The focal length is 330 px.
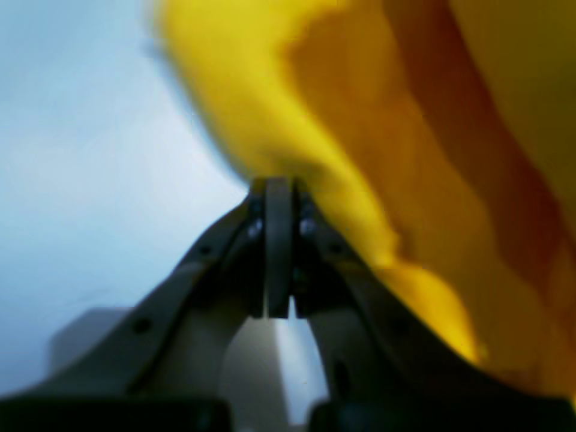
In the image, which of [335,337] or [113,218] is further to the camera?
[113,218]

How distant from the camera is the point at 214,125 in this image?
0.123 metres

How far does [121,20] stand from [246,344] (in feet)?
0.427

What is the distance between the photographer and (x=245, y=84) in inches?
4.60

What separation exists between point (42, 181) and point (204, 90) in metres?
0.066

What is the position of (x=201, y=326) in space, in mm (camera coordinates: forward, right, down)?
(74, -20, 25)

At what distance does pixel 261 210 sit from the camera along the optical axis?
10.2cm

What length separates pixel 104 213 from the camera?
0.375ft

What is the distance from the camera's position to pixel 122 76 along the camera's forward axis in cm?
11.8

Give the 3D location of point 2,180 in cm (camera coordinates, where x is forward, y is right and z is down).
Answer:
(10.7, -9.8, -1.2)

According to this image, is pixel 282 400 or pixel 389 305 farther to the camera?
pixel 282 400

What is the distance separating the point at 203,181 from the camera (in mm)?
124

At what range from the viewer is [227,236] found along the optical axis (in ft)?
0.296

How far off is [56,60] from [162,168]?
0.053 meters

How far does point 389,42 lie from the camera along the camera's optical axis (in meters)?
0.141

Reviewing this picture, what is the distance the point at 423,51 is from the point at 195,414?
0.159m

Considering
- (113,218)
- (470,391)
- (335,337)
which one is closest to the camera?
(470,391)

